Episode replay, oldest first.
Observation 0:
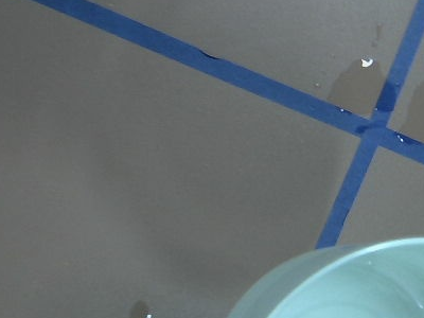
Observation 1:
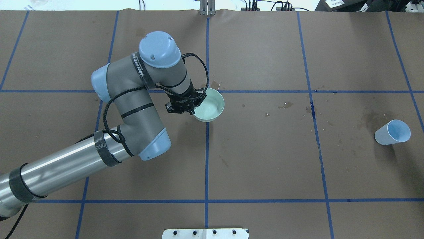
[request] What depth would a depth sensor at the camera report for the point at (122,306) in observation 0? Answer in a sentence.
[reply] Measured from the camera, the point at (122,306) in observation 0 is 25.0 centimetres away.
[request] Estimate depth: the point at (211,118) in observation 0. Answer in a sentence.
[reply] Judging by eye, the point at (211,118) in observation 0 is 24.7 centimetres from the camera.
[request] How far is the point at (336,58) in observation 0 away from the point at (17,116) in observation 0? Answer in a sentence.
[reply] The point at (17,116) in observation 0 lies at a distance from the point at (336,58) in observation 0 of about 16.1 centimetres.
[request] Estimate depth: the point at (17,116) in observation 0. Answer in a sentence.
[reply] The distance from the camera to the point at (17,116) in observation 0 is 23.0 centimetres.
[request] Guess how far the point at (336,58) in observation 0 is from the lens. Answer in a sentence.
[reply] In camera coordinates, the point at (336,58) in observation 0 has a depth of 25.5 centimetres.
